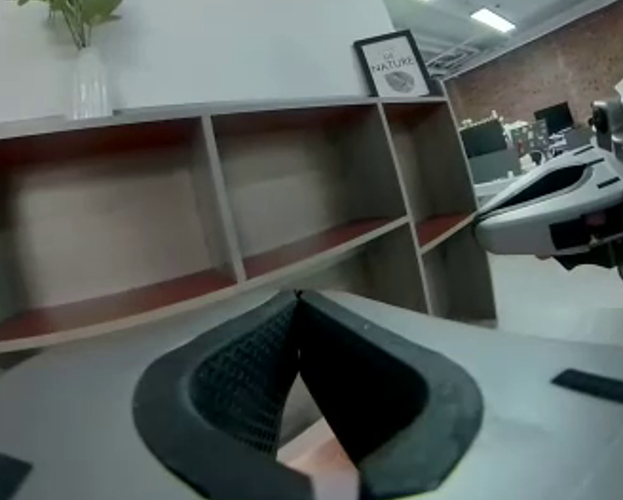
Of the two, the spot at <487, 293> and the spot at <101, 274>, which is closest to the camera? The spot at <101, 274>
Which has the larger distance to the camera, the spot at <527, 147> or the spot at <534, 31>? The spot at <534, 31>
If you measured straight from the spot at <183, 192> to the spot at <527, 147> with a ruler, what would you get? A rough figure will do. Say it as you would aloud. Two thousand nine hundred ninety-five millimetres
